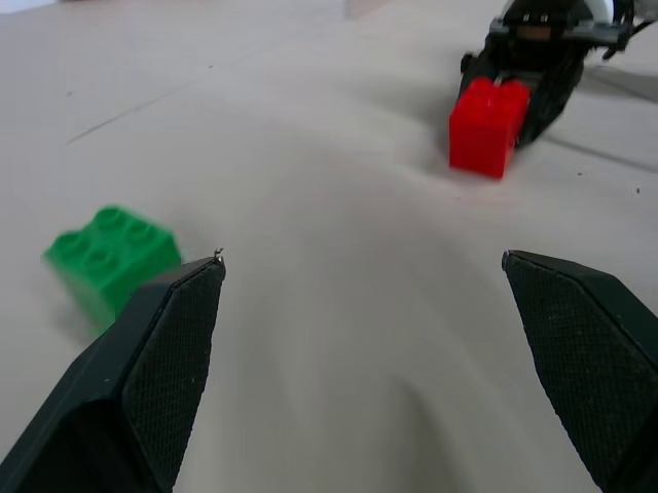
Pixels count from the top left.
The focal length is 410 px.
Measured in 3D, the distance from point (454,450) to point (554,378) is 54 millimetres.
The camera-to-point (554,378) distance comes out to 80 millimetres.
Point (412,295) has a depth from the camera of 164 millimetres.
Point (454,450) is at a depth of 120 millimetres.
